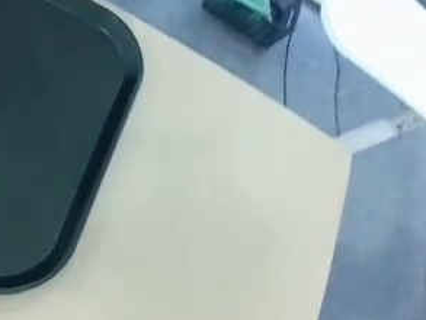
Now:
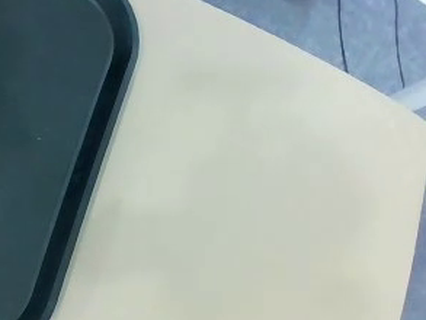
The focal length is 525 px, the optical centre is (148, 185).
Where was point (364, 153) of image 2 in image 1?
[298, 167]
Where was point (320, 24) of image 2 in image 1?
[267, 81]
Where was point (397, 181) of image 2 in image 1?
[323, 190]
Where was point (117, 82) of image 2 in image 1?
[124, 96]
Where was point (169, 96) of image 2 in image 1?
[159, 112]
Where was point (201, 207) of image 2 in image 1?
[178, 192]
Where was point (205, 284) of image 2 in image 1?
[179, 248]
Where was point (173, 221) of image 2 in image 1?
[158, 200]
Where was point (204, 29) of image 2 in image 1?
[186, 66]
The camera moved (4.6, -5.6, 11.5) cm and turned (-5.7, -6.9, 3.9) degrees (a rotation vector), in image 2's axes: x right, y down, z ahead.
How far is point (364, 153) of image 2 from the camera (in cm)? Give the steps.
Match in image 1: (298, 167)
Lens distortion: too large to triangulate
Estimated depth ≈ 37.3 cm
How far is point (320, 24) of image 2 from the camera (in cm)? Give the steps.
Match in image 1: (267, 81)
Lens distortion: too large to triangulate
Estimated depth ≈ 143.3 cm
